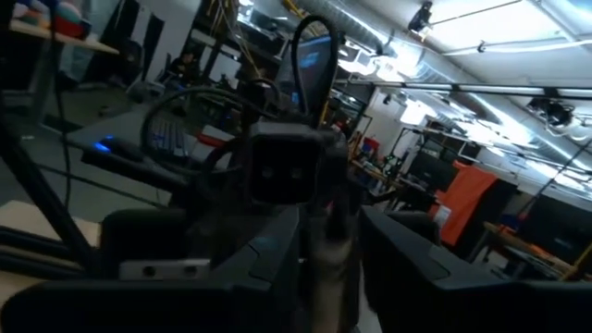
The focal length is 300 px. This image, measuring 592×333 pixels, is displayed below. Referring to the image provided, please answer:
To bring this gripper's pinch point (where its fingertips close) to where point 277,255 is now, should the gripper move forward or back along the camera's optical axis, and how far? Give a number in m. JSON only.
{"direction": "back", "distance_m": 0.039}

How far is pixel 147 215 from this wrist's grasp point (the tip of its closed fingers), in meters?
0.103

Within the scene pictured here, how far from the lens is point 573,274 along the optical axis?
2056 mm

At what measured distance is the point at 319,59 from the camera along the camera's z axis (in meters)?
0.876

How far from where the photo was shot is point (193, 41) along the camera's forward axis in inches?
172.99

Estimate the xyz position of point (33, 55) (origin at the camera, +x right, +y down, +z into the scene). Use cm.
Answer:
(-232.9, -98.7, 261.7)

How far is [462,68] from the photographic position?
4.464m

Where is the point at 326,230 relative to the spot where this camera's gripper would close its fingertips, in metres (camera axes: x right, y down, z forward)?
(0.004, 0.014, 0.048)

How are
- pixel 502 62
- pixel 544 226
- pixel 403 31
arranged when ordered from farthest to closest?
1. pixel 403 31
2. pixel 502 62
3. pixel 544 226

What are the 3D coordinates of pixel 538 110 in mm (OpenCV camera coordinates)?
(3392, -805, 4210)

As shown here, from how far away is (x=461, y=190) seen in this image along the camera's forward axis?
3.999 meters

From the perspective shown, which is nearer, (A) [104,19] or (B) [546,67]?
(A) [104,19]

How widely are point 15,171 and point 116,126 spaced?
67.7 cm

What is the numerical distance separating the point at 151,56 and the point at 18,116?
73.69 inches

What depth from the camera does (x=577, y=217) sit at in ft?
7.081

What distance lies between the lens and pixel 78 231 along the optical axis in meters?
0.462

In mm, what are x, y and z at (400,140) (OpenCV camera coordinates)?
(1704, -461, 5065)

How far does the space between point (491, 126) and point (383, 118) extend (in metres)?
1.724

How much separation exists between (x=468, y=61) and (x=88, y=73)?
5083 millimetres

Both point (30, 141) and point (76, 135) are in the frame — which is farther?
point (30, 141)

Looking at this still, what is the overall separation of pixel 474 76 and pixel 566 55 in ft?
4.312

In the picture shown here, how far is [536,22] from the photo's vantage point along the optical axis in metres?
3.028

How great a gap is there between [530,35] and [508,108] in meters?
1.550

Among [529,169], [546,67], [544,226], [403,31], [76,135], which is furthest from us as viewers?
[529,169]

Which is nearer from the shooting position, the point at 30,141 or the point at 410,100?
the point at 30,141

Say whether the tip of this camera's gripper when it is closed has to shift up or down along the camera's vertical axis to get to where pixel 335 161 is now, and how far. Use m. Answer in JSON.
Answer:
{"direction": "up", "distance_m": 0.022}

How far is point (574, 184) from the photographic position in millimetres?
3997
